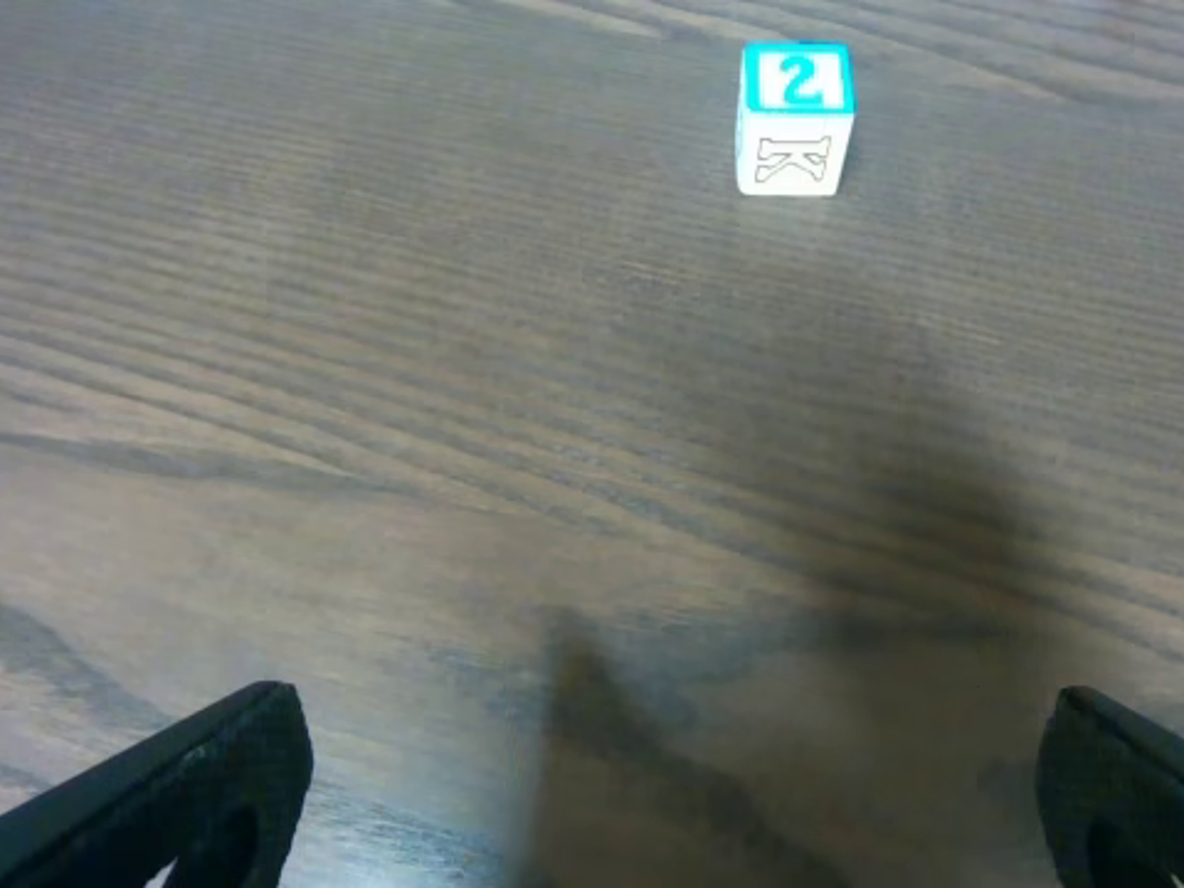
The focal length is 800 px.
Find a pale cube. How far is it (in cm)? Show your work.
Location: (795, 77)
Endpoints: (739, 116), (853, 122)
Size in pixels = sqrt((853 - 739)^2 + (122 - 116)^2) = 114 px
Actual size: about 3.0 cm
Depth = focal length * actual size / size in pixels = 800 * 3.0 / 114 = 21.1 cm
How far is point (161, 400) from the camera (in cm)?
20.6
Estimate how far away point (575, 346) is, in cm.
21.3
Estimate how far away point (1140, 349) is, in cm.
21.2
